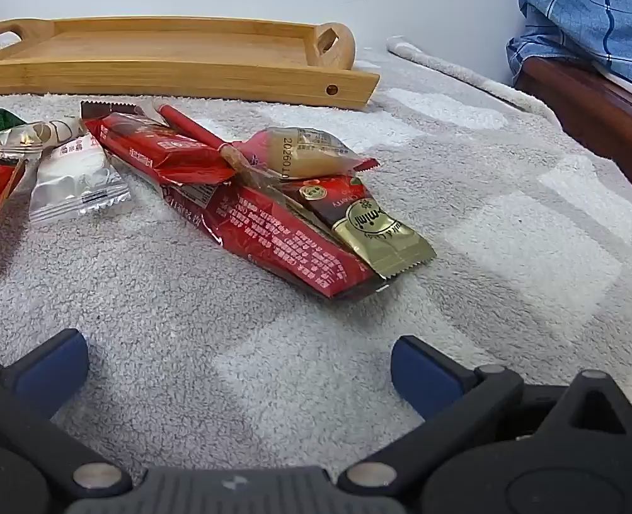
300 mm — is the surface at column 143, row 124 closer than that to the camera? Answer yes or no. Yes.
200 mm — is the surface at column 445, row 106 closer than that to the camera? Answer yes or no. No.
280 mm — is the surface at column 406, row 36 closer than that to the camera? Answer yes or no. No.
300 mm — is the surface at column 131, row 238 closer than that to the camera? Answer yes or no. Yes.
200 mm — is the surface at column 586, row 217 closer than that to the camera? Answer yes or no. No.
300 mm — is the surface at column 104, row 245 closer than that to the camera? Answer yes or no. Yes.
